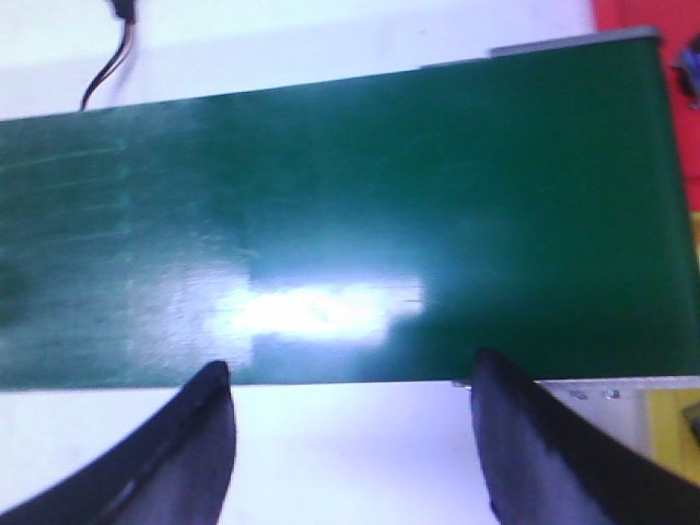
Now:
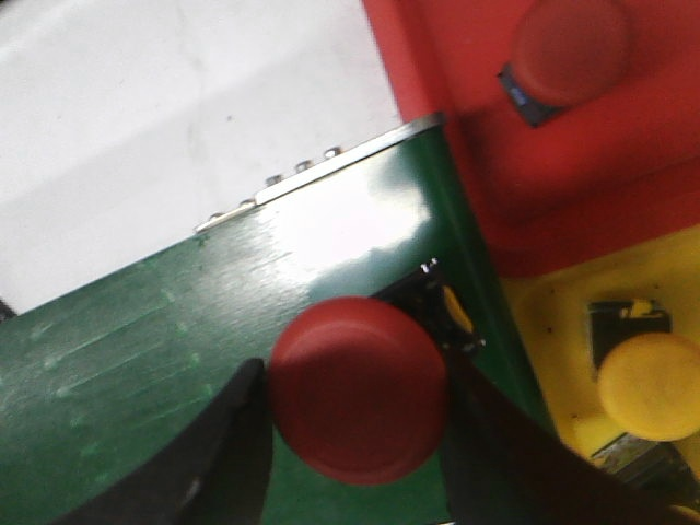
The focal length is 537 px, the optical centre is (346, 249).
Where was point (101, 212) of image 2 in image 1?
[278, 74]
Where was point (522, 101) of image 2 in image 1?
out of view
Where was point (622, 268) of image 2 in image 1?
out of view
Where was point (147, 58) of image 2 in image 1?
out of view
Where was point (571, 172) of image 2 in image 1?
out of view
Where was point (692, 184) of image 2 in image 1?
out of view
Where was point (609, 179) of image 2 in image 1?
out of view
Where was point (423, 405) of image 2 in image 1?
moved
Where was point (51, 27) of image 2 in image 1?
out of view
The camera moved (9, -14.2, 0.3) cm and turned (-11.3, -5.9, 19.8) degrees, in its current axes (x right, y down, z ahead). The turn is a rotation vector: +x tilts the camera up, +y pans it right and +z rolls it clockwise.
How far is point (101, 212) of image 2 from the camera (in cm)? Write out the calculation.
Match in image 1: (278, 74)
Lens distortion: small
Corrected for the turn = (278, 74) rotated by (11.3, 5.9, -19.8) degrees = (251, -20)
Parallax in y = -20 - 212 = -232 px
Pixels from centre = -20 - 249 = -269 px
Depth = (focal length · move down - pixels from centre · move ahead) / parallax = (537 · (-14.2) - (-269) · 0.3) / (-232) = (-7625.4 - (-80.7)) / (-232) = -7544.7 / (-232) = 32.5 cm
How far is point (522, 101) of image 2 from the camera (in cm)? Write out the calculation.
Match in image 1: out of view, so can't triangulate
Depth by eye ≈ 22.7 cm
